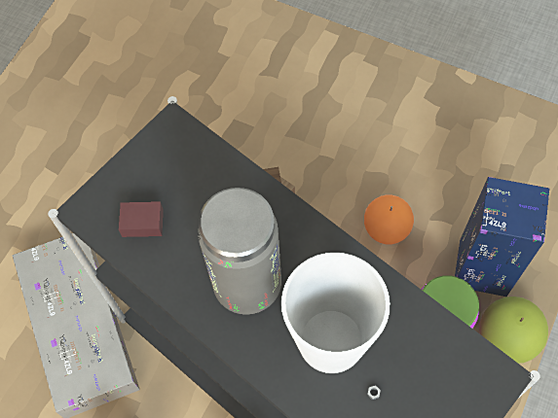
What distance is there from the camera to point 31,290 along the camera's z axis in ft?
3.45

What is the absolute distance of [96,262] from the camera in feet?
3.57

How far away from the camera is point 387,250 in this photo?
110.9cm

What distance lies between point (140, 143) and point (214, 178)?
0.267ft

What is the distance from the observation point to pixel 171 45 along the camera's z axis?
4.113 ft

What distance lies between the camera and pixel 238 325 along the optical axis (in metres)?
0.73

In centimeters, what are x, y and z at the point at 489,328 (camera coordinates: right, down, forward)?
(25.0, 14.2, 100.3)

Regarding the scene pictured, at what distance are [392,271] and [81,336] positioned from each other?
0.45 meters

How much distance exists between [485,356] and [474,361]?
0.034 feet

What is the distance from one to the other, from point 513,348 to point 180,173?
0.46 meters

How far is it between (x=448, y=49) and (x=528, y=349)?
3.719 ft

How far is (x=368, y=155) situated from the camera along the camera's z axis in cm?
116.9

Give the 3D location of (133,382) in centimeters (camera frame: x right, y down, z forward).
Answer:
(-17.2, 20.6, 100.4)

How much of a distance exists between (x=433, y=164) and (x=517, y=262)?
232mm

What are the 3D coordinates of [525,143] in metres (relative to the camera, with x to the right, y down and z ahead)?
(0.343, -0.091, 1.170)

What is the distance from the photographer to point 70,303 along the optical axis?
1044mm

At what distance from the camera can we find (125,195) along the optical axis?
2.565 feet

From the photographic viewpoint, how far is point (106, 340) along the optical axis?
1023 mm
